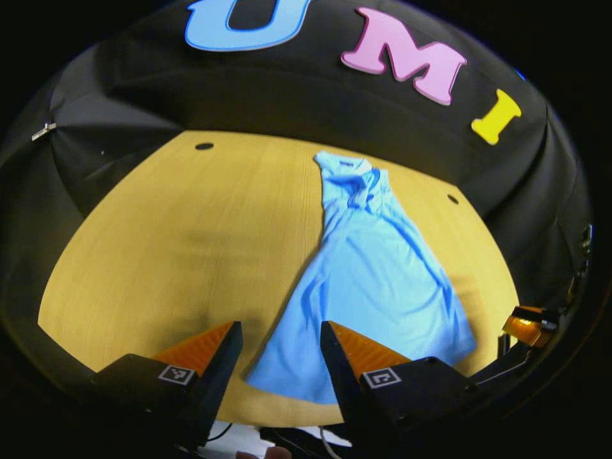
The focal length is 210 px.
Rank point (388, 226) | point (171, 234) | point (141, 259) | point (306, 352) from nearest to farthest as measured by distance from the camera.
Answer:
1. point (306, 352)
2. point (141, 259)
3. point (171, 234)
4. point (388, 226)

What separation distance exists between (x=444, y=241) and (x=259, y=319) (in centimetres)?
42.9

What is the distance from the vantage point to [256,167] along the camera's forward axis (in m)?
0.452

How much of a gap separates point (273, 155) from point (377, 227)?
0.347m

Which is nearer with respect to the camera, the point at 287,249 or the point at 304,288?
the point at 304,288

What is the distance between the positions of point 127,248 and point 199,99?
49.7 cm

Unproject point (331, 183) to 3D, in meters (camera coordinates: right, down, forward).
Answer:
(0.058, -0.117, 0.450)

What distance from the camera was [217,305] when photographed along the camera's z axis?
0.681ft

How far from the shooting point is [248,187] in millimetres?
390

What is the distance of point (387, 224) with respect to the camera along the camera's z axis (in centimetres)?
38.6

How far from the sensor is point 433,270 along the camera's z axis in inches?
12.16

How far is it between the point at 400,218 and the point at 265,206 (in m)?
0.271

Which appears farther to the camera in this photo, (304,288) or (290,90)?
(290,90)

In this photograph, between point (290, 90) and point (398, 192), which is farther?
point (398, 192)

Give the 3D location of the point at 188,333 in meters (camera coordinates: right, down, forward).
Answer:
(-0.128, 0.133, 0.172)

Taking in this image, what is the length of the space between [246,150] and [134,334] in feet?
1.781

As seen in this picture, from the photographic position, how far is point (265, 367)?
166 mm

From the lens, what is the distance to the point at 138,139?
427mm

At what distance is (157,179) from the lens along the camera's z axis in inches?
13.69

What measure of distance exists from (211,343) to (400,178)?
65.5 centimetres

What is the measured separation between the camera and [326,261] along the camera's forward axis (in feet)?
0.903

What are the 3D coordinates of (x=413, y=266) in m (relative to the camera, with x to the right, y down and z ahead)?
(0.189, 0.071, 0.317)

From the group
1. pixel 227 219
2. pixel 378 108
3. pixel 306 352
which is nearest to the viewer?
pixel 306 352
